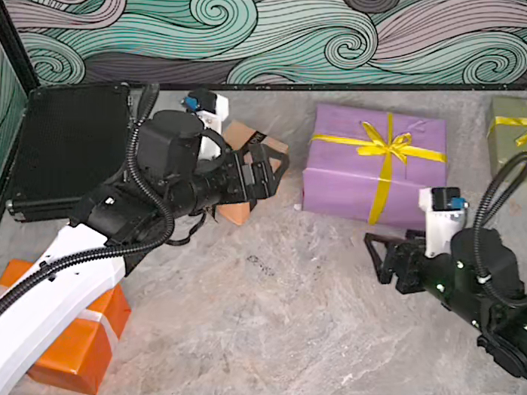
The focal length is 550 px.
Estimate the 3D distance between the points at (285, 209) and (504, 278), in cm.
49.4
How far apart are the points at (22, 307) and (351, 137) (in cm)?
65.2
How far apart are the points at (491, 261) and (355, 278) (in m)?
0.379
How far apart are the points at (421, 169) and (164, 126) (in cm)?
51.6
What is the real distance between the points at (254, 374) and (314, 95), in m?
0.608
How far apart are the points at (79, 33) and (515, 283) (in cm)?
95.8
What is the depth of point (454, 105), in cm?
121.1
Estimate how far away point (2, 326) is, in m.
0.448
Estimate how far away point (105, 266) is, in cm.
50.7
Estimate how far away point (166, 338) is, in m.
0.877
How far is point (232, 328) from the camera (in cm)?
88.8
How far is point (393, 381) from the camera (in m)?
0.839
